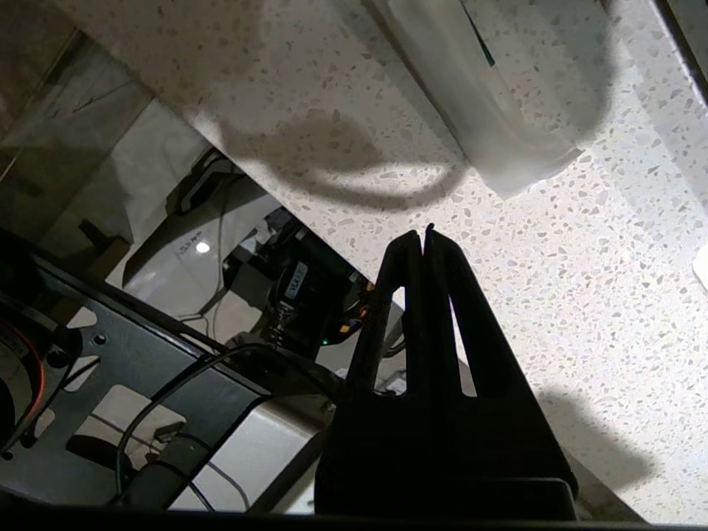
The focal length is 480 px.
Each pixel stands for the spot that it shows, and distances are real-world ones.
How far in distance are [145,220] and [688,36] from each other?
1266 millimetres

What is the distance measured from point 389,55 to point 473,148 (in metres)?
0.052

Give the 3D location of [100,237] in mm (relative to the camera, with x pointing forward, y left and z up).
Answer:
(1276, 647, 73)

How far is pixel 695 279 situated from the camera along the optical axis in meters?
0.244

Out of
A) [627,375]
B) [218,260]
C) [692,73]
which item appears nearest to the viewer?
[692,73]

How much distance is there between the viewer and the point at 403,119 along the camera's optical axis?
0.207 meters

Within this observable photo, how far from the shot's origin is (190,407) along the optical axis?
341 mm

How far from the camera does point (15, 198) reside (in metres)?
1.211

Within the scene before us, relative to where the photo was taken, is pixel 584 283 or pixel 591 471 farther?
pixel 591 471

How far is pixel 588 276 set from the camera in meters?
0.246

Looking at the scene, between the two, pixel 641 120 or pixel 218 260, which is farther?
pixel 218 260

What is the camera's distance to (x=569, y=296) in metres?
0.253

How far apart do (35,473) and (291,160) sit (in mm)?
290

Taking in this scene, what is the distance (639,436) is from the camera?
315 mm

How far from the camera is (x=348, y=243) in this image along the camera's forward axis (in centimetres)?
24.4

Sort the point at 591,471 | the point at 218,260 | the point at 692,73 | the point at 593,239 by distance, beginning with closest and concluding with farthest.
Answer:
the point at 692,73 → the point at 593,239 → the point at 591,471 → the point at 218,260

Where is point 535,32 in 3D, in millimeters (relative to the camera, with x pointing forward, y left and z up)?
(185, -71, 91)

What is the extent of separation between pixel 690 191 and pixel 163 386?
330mm

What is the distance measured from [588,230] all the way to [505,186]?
5.1 centimetres

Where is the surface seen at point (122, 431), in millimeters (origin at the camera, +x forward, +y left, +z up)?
(338, 158, -113)

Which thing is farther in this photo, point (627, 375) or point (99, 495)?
point (99, 495)

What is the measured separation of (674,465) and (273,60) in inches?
14.74

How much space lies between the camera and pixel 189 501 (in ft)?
1.202
